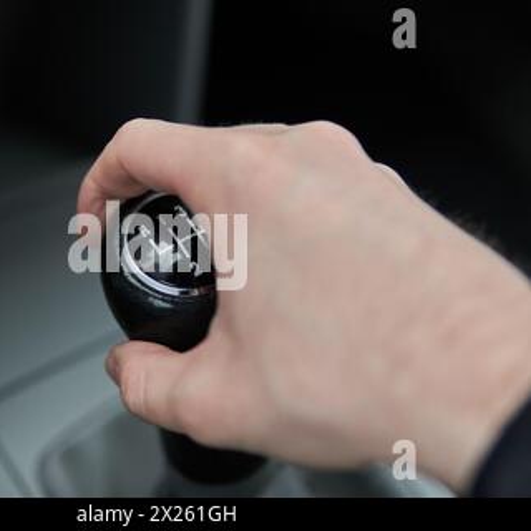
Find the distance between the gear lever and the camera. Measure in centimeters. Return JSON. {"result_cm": 53.5}
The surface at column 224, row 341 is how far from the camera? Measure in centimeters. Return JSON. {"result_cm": 51.0}
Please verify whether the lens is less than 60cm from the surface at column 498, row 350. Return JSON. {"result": true}
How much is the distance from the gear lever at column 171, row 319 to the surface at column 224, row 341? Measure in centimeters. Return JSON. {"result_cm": 3.2}
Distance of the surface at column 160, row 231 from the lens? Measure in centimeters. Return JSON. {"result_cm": 54.2}
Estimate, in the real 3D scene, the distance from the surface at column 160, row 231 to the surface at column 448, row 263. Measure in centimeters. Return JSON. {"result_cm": 11.3}
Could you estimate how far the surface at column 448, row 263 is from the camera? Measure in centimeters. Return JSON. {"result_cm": 48.6}
